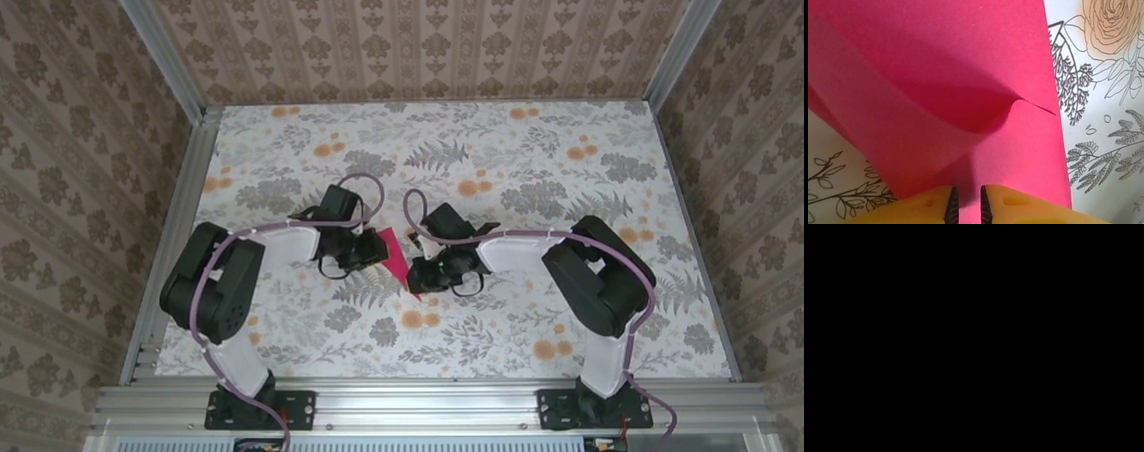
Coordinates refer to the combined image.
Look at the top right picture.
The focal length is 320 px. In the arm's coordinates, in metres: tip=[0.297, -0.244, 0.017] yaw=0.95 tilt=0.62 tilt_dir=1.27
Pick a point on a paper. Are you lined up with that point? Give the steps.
Paper: at (944, 31)
Spot straight below the gripper: (965, 195)
Error right in the picture ≈ -0.007 m
Error up in the picture ≈ 0.049 m
Picture right, in the arm's axes = (cos(yaw), sin(yaw)) = (cos(0.95), sin(0.95)) = (0.582, 0.813)
Picture up, in the arm's axes = (-sin(yaw), cos(yaw)) = (-0.813, 0.582)
Move = error right × picture right + error up × picture up = -0.007 × (0.582, 0.813) + 0.049 × (-0.813, 0.582) = (-0.044, 0.023) m
Goal = tip + move = (0.297, -0.244) + (-0.044, 0.023) = (0.253, -0.221) m
Length of the move = √((-0.044)² + 0.023²) = 0.050 m
Lined up (within 0.02 m)? 0.050 ≥ 0.02, so no
